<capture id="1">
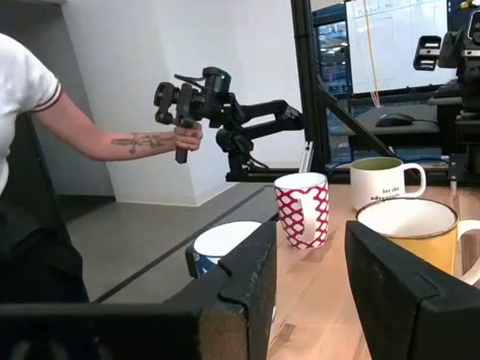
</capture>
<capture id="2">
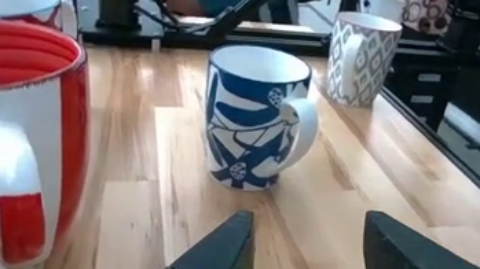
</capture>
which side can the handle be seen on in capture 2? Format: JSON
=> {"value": "left"}
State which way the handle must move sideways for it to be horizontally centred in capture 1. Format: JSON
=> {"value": "left"}
